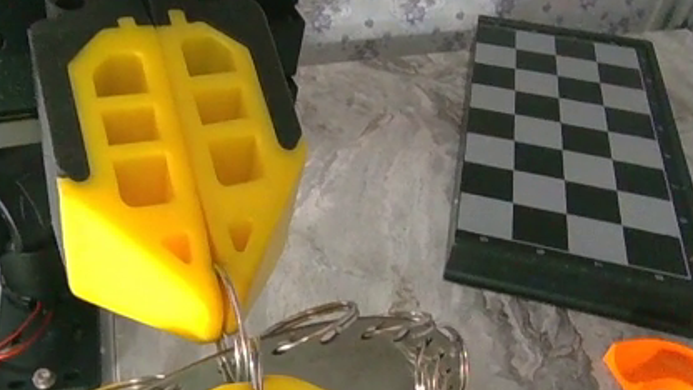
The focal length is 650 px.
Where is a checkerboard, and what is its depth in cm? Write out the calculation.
Position in the image: (575, 194)
Opposite edges: (463, 157), (692, 190)
Apparent size = √((692 - 463)² + (190 - 157)²) = 231 px
Actual size ≈ 18.0 cm
Distance = focal length × actual size / apparent size = 650 × 18.0 / 231 = 50.6 cm
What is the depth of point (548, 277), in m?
0.465
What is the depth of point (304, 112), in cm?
65.8
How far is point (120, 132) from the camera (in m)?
0.130
